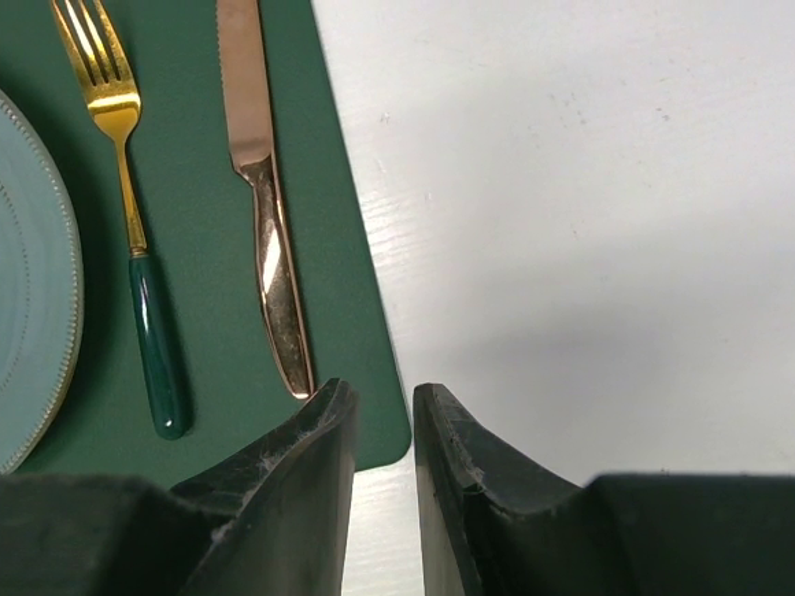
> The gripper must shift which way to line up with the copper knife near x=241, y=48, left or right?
Left.
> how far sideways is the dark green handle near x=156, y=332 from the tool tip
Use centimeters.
10.0cm to the left.
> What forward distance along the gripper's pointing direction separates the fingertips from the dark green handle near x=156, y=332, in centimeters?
6.5cm.
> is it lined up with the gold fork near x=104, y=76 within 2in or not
No.
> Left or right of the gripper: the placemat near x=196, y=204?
Left.
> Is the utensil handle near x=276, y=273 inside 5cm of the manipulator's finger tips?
No.
